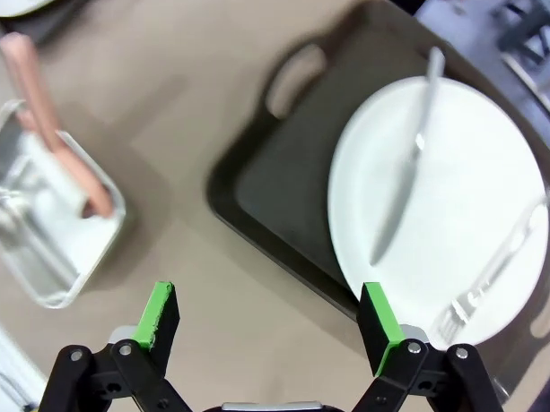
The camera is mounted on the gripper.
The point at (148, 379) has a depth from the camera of 75 mm.
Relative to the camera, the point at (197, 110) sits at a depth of 298 mm.
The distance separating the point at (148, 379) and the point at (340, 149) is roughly 246 mm.
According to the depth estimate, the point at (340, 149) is 281 mm from the camera.
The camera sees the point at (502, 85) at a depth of 1169 mm.
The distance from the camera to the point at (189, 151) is 294 mm.
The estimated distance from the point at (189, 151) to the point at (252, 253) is 111 mm.
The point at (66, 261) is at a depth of 276 mm.
